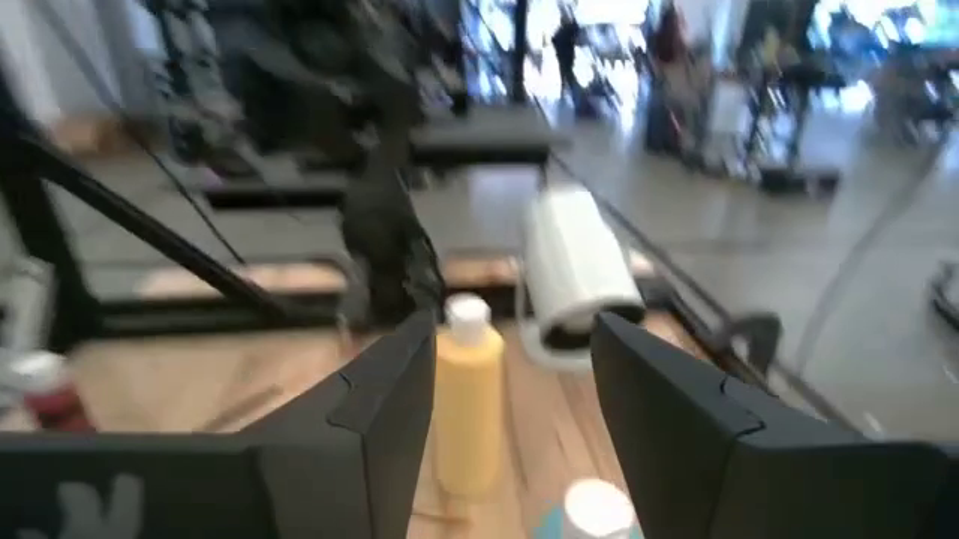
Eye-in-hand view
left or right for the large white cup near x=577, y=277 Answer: right
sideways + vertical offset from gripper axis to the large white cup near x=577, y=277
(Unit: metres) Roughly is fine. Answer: 0.08 metres to the right; 0.11 metres down
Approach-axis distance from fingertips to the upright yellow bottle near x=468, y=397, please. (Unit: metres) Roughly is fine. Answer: 0.19 metres
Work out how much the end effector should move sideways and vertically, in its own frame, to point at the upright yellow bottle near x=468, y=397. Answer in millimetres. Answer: 16 millimetres to the left; 144 millimetres down
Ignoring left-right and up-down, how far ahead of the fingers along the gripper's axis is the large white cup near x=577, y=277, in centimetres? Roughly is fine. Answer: 33 centimetres
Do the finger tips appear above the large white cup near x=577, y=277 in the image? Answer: no
